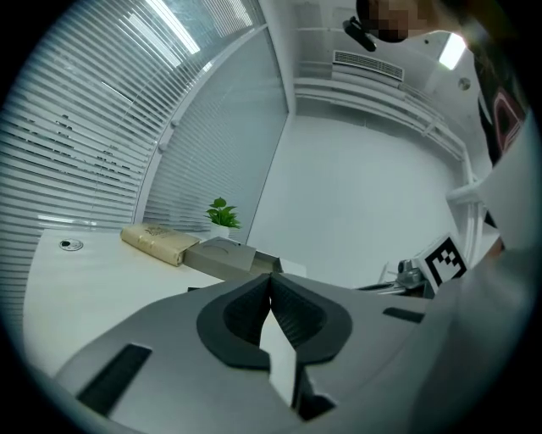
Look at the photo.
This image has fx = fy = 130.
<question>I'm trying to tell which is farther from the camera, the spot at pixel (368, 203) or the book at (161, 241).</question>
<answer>The spot at pixel (368, 203).</answer>
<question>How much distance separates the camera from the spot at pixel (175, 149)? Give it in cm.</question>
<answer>42.6 centimetres.</answer>
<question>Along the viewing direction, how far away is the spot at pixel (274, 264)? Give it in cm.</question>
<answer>54.4 centimetres.</answer>
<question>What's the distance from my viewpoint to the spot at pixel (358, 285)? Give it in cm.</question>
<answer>125.1 centimetres.</answer>
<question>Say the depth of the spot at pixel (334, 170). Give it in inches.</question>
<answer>55.8 inches.</answer>
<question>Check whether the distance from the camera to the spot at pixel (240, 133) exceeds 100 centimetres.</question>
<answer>No.</answer>
